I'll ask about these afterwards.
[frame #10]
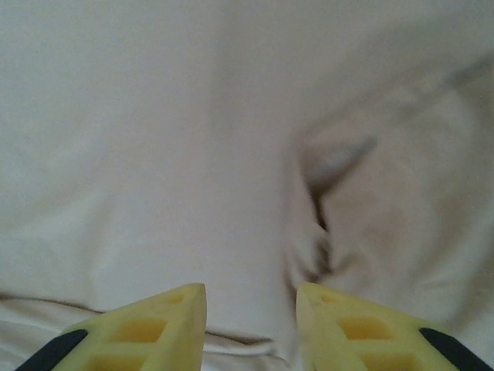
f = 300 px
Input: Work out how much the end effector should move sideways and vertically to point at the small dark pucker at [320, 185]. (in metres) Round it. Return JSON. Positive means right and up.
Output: {"right_m": 0.03, "up_m": 0.01}
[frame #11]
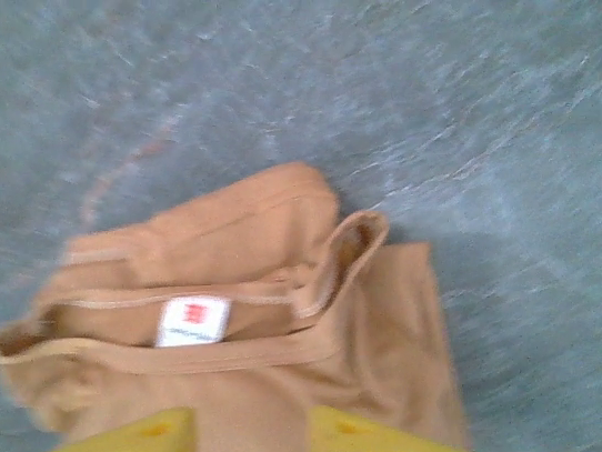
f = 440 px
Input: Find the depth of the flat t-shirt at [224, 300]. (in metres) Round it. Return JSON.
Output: {"value_m": 0.19}
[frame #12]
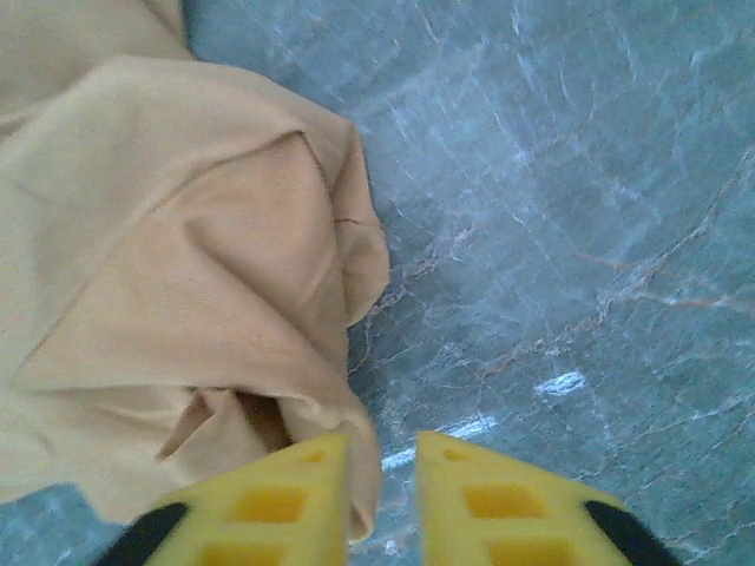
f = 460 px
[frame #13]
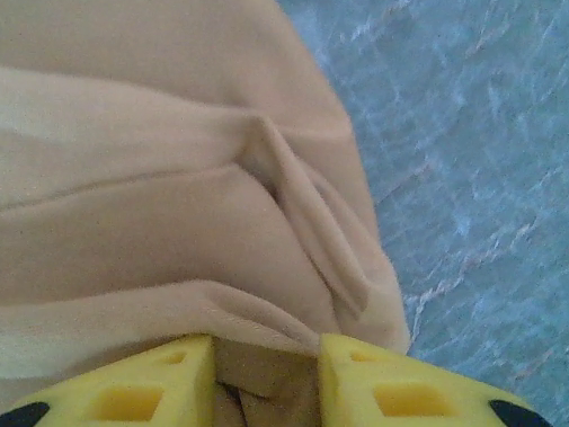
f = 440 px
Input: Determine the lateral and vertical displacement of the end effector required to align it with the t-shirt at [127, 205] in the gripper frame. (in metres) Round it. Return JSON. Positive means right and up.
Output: {"right_m": -0.03, "up_m": 0.03}
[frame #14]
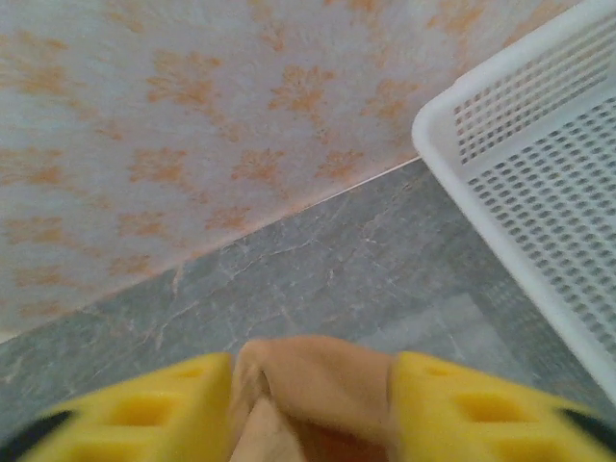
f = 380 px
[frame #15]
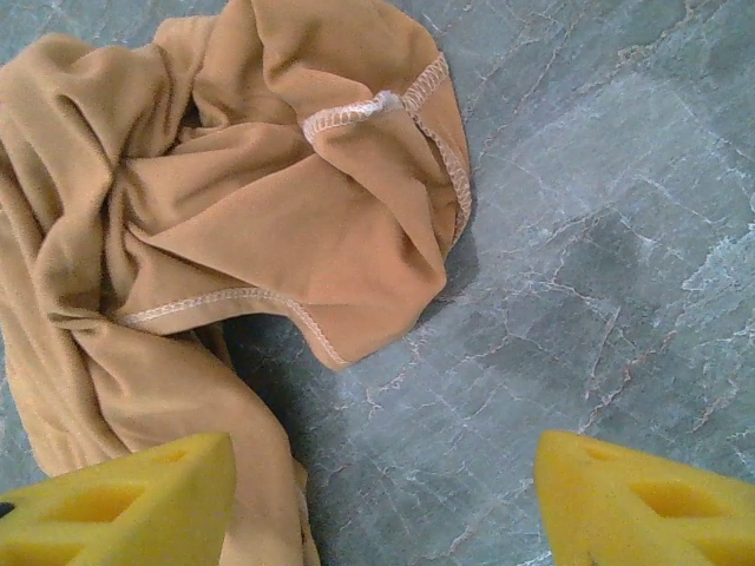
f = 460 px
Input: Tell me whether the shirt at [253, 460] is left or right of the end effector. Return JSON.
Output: {"value": "left"}
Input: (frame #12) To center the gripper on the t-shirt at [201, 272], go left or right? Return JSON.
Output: {"value": "left"}
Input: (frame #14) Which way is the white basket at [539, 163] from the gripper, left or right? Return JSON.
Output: {"value": "right"}
